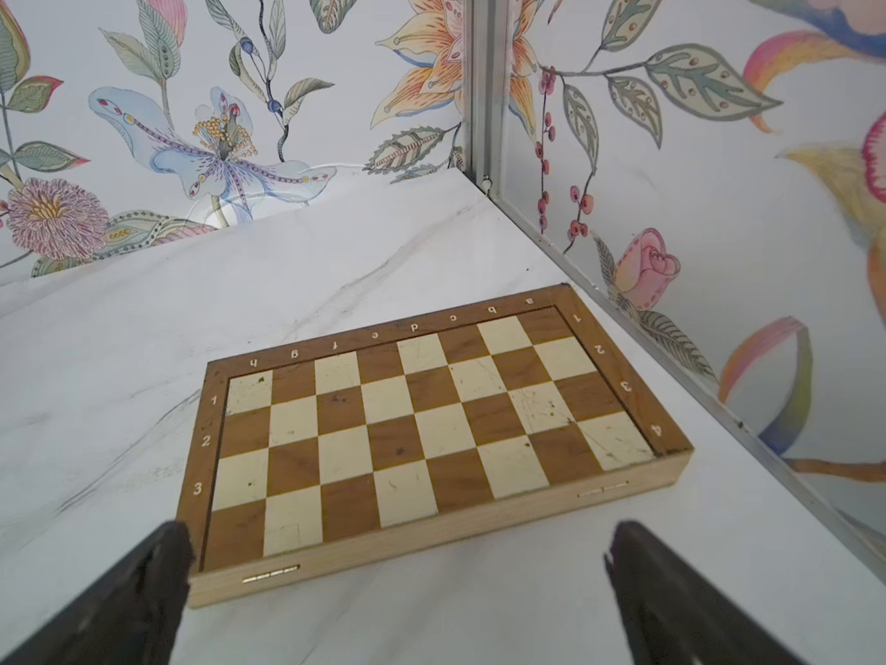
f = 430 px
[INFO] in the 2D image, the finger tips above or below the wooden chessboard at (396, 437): Below.
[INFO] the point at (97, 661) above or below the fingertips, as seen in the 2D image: Below.
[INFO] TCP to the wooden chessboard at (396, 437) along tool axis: 10.7 cm.
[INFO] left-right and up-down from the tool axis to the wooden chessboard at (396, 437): Left 0.2 cm, then down 6.9 cm.
